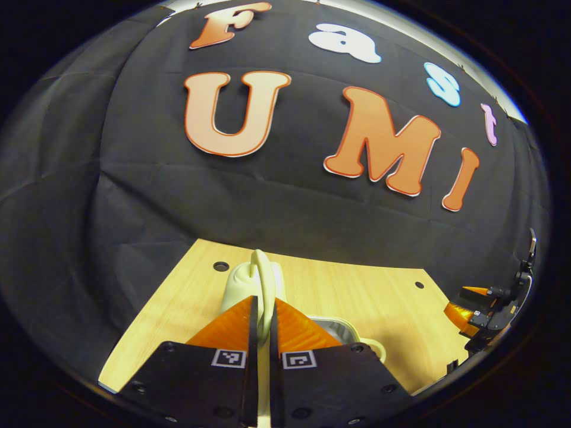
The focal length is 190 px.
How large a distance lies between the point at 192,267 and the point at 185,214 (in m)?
0.227

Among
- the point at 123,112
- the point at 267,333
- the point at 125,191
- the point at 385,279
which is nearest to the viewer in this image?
the point at 267,333

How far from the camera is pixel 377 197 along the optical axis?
60.7 centimetres

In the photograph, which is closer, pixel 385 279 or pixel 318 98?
pixel 318 98

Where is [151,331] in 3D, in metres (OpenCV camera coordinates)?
(-0.319, 0.332, 0.293)

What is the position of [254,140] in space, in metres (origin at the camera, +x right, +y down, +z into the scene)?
(-0.085, -0.239, 0.501)

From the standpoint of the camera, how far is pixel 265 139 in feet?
1.645

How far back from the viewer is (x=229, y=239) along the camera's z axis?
723 millimetres

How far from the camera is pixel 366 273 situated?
2.606 feet

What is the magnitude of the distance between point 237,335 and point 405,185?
68.7 centimetres

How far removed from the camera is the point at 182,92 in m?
0.413

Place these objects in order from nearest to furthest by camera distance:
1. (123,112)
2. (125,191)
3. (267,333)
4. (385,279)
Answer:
(267,333)
(123,112)
(125,191)
(385,279)

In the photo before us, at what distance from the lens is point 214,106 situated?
0.445 meters

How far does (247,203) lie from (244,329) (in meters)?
0.561

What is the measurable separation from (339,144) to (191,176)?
48.6 centimetres

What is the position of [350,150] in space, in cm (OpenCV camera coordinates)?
(19.8, -21.5, 51.8)

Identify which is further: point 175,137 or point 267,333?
point 175,137

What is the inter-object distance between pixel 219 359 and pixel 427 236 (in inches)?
37.32

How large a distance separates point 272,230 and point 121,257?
691mm

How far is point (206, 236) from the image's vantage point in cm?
71.5

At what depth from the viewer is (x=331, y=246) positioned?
742 millimetres

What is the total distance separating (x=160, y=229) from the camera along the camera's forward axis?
664 millimetres

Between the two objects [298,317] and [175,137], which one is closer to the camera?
[298,317]
